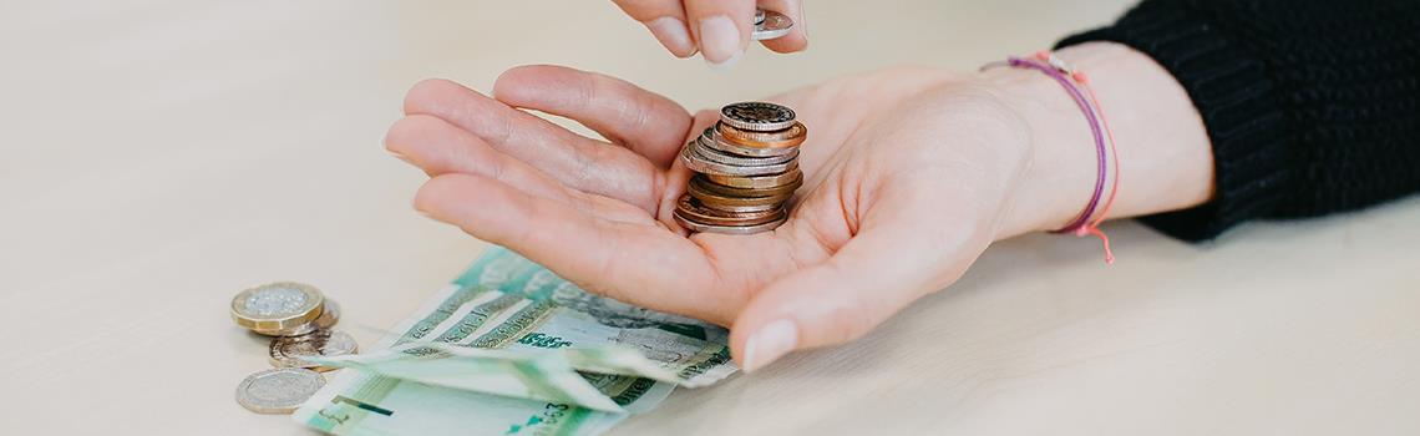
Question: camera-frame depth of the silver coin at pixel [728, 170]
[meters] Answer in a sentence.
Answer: From the lens, the silver coin at pixel [728, 170] is about 0.472 meters away.

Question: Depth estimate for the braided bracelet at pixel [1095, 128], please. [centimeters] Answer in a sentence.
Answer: The braided bracelet at pixel [1095, 128] appears at a camera distance of 52.3 centimeters.

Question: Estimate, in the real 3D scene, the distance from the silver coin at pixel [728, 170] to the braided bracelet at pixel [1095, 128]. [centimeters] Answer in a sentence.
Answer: From the silver coin at pixel [728, 170] to the braided bracelet at pixel [1095, 128] it is 10.2 centimeters.

